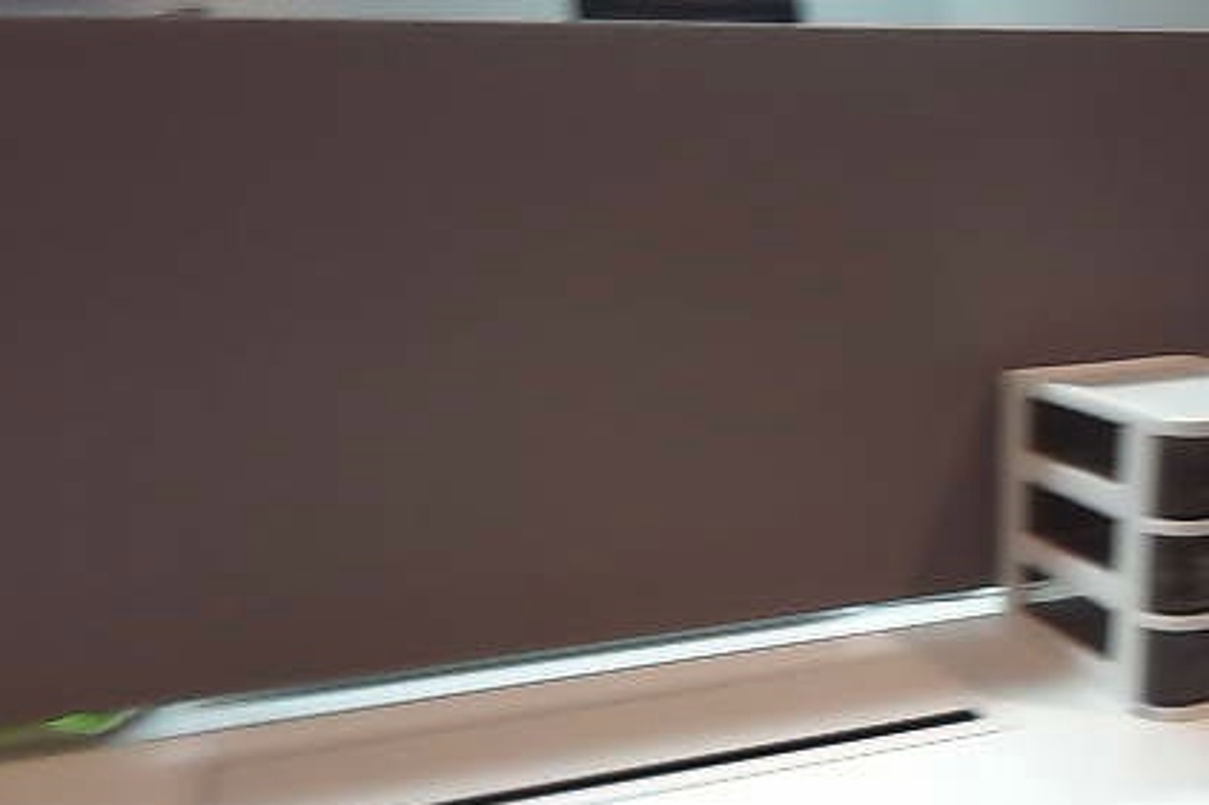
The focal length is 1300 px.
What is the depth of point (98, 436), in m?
0.61
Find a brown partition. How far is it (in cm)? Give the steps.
Pixel: (551, 350)
Opposite edges: (643, 27), (643, 634)
Span in the image = 634 − 27 = 607 px
Actual span ≈ 31.7 cm
Depth = focal length × actual span ÷ span in the image = 1300 × 31.7 ÷ 607 = 67.9 cm
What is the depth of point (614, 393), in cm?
68.3
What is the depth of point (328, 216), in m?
0.61
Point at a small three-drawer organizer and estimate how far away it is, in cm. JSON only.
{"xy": [1196, 528], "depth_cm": 63.5}
